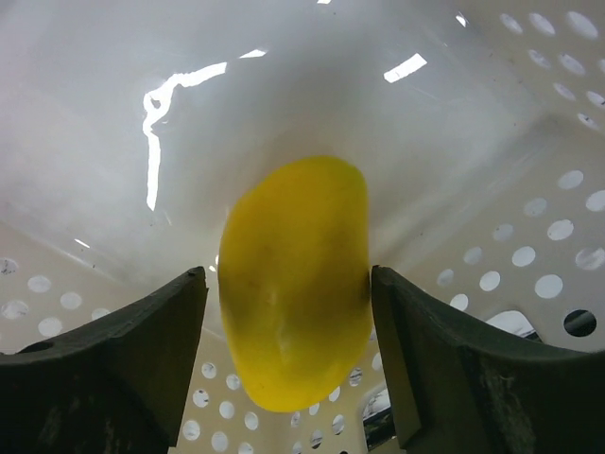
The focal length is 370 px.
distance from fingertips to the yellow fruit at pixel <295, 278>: 0.9 in.
